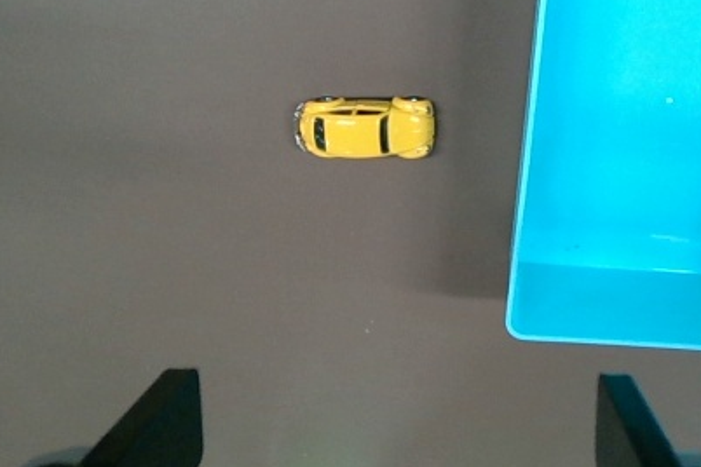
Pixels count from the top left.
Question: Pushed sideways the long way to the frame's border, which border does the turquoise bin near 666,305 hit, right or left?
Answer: left

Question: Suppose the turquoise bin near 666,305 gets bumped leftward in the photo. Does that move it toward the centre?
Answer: yes

